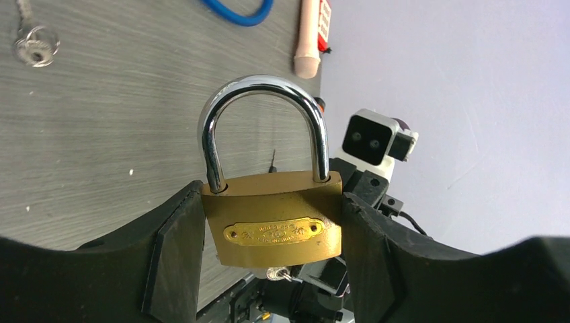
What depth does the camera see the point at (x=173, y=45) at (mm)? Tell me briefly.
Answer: The z-distance from the camera to the point at (x=173, y=45) is 297 millimetres.
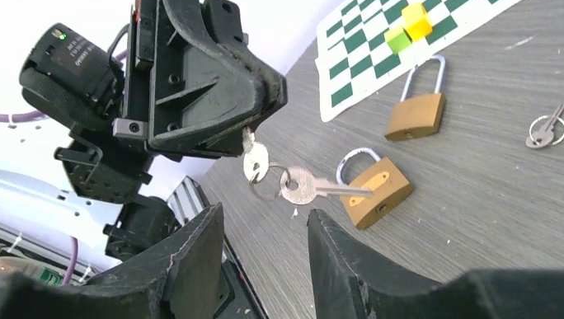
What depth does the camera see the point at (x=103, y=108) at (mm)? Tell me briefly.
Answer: The z-distance from the camera to the point at (x=103, y=108) is 270 millimetres.
